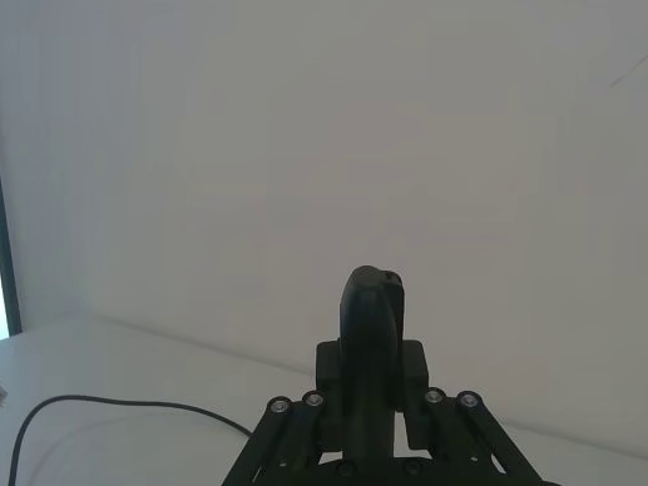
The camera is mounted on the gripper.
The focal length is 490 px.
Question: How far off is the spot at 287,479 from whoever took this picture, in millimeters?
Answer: 106 millimeters

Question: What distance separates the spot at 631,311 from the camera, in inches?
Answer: 17.5 inches

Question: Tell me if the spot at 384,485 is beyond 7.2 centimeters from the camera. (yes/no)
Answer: yes

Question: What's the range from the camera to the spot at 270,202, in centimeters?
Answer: 61.0 centimeters

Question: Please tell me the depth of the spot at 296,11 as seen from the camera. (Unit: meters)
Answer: 0.539 meters

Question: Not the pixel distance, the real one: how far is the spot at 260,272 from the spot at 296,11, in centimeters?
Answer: 31.1 centimeters

